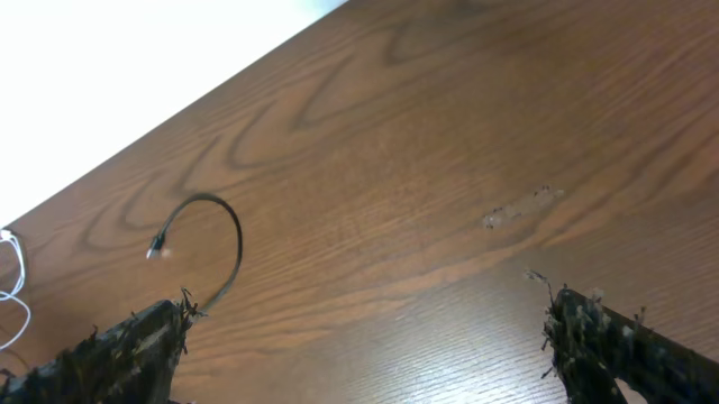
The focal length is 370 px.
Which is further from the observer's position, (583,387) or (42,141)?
(42,141)

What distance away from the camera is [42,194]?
563mm

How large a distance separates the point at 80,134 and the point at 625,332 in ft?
1.906

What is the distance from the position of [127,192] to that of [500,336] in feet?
1.731

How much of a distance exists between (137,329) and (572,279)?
375 millimetres

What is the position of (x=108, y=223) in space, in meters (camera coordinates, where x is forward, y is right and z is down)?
(0.537, -0.368, 0.035)

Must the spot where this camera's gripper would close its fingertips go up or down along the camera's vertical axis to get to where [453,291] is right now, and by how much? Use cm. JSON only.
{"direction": "down", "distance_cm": 6.1}

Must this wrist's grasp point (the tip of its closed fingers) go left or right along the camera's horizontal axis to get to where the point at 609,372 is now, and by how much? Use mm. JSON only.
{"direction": "right", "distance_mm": 51}

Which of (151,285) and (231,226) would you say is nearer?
(231,226)

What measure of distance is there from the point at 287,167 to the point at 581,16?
0.353 metres

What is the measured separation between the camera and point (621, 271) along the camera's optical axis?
337 millimetres

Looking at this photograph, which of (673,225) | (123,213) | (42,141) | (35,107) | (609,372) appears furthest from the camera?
(123,213)

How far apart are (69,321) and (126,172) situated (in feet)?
0.817

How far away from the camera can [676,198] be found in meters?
0.327

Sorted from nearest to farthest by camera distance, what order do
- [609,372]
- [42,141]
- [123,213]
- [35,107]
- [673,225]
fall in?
[609,372]
[673,225]
[35,107]
[42,141]
[123,213]

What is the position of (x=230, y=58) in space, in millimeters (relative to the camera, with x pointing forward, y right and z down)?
(451, -155, -176)

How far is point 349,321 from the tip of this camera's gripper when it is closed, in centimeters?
33.6

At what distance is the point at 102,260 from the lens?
537 millimetres

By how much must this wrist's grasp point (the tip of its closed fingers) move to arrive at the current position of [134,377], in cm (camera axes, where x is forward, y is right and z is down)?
(-1.6, -4.8, 0.4)

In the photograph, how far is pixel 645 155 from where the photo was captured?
336 mm

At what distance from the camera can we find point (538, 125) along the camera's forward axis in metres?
0.366

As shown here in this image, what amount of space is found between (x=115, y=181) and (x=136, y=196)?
5.0 cm

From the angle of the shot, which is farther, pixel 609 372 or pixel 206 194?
pixel 206 194

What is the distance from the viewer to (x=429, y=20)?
407 millimetres

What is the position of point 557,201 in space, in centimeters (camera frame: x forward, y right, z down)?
(35.7, 19.8, 0.1)

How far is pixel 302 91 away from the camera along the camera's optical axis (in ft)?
1.476

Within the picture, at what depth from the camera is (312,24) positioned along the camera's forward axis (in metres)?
0.451
